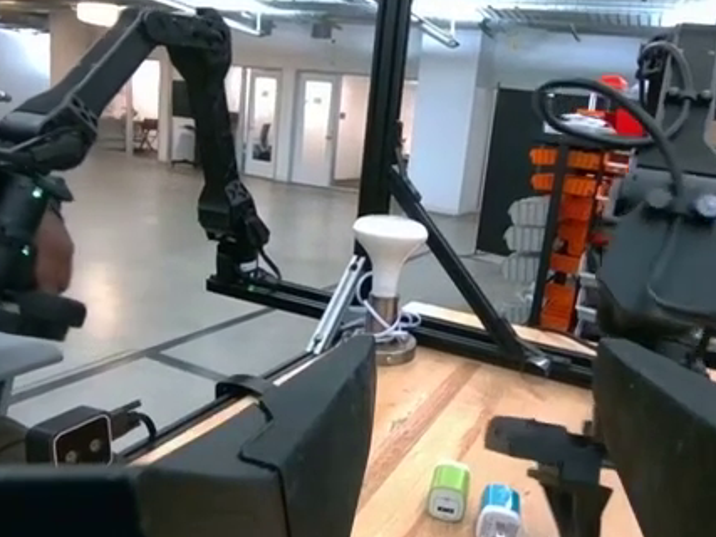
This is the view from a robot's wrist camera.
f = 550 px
Could you check which is nearer to the camera, the spot at (x=453, y=29) or the spot at (x=565, y=210)?
Of the two, the spot at (x=453, y=29) and the spot at (x=565, y=210), the one nearest the camera is the spot at (x=565, y=210).
Am I right that the spot at (x=336, y=361) is closer to the camera than the spot at (x=420, y=208), or not? Answer yes or no.
yes
Depth reading at the spot at (x=374, y=292)?
The camera sees the spot at (x=374, y=292) at a depth of 2.3ft.
For this image, determine the depth of the spot at (x=89, y=373).
Looking through the camera, the spot at (x=89, y=373) is about 7.9ft away.
Tell me the distance from the viewpoint to the spot at (x=555, y=213).
The spot at (x=555, y=213) is at a depth of 8.1ft.
I need the actual distance from the spot at (x=89, y=373) to the spot at (x=453, y=29), not the on-screen one.
Taking depth into account, the spot at (x=89, y=373) and the spot at (x=453, y=29) are 14.6ft apart.
I'd like to know the distance between the spot at (x=565, y=210) and the spot at (x=420, y=208).
The vector from the spot at (x=565, y=210) to the spot at (x=420, y=208) has a length of 6.4ft.
